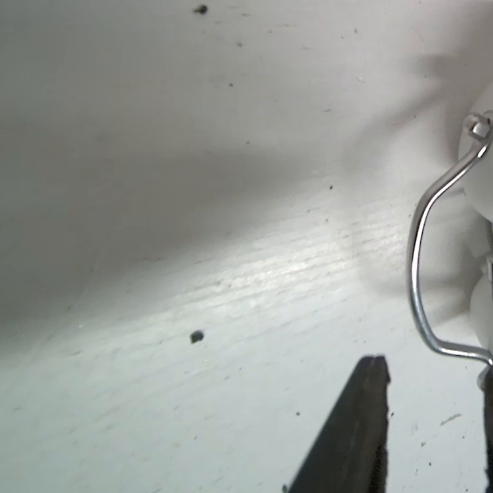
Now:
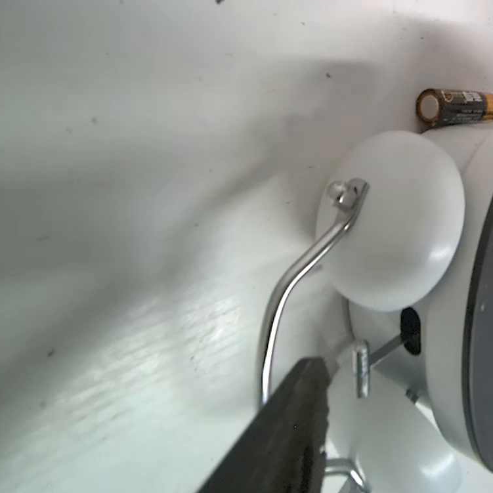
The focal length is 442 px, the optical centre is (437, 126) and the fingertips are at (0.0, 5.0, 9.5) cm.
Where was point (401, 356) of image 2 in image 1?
out of view
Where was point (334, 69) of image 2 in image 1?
out of view
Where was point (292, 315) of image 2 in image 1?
[436, 229]
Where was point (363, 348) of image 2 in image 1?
out of view
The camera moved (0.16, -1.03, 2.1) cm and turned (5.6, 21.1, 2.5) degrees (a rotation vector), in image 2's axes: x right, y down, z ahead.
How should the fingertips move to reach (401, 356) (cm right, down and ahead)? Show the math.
In image 1: out of view, so can't triangulate
Depth: about 13.3 cm
Right of the camera: about -1.1 cm
Down from the camera: about 6.5 cm
Offset = (right, down, depth) - fingertips = (-1.1, 6.5, 13.3) - (0.0, 5.0, 9.5) = (-1.1, 1.5, 3.8) cm
Is that point where the fingertips would close? no
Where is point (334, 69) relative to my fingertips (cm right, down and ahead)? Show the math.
In image 1: out of view, so can't triangulate
Depth: about 14.3 cm
Right of the camera = (x - centre x) * depth / focal length = (334 - 437) * 14.3 / 442 = -3.3 cm
Down from the camera = (y - centre y) * depth / focal length = (69 - 126) * 14.3 / 442 = -1.8 cm
Offset = (right, down, depth) - fingertips = (-3.3, -1.8, 14.3) - (0.0, 5.0, 9.5) = (-3.3, -6.8, 4.8) cm
Is that point where the fingertips would close? no
